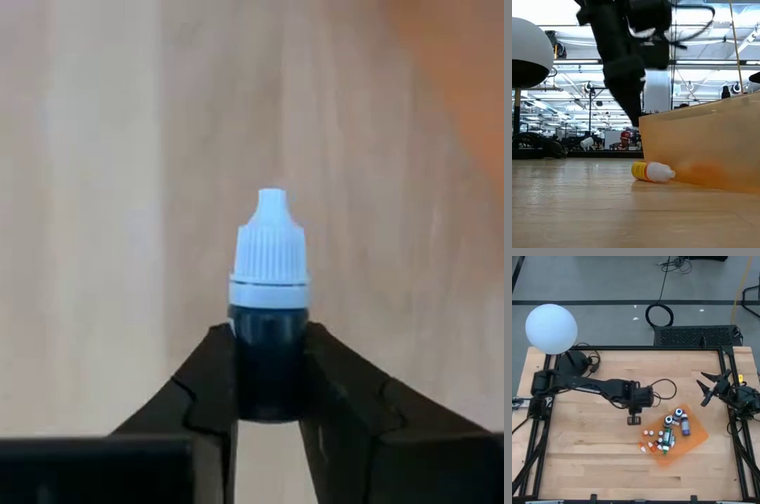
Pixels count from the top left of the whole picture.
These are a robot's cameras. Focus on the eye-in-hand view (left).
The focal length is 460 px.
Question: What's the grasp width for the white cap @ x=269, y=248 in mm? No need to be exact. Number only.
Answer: 16

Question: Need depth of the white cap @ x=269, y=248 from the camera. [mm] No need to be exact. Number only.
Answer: 98

